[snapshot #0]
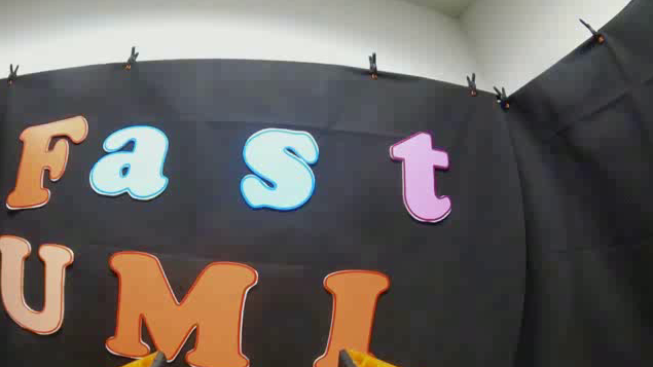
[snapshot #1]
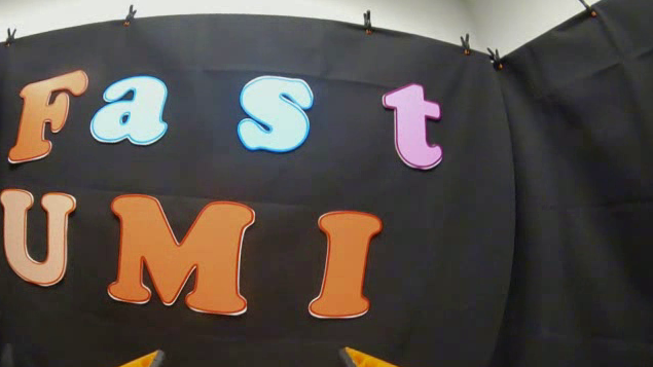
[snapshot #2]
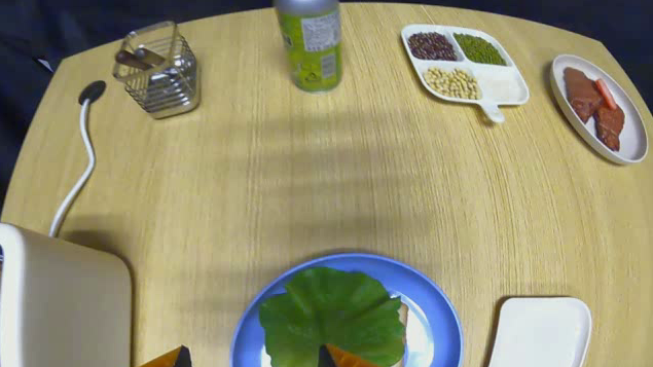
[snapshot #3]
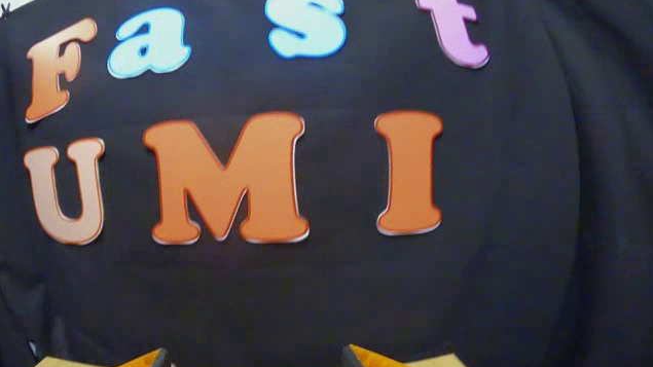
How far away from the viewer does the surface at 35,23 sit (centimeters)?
Around 61.7 centimetres
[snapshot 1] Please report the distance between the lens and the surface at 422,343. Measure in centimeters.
Around 78.1 centimetres
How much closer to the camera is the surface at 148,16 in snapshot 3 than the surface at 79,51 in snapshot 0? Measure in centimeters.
49.5 centimetres
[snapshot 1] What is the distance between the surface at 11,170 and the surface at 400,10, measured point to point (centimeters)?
Around 161.0 centimetres
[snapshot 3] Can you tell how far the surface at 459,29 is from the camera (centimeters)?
Around 69.2 centimetres
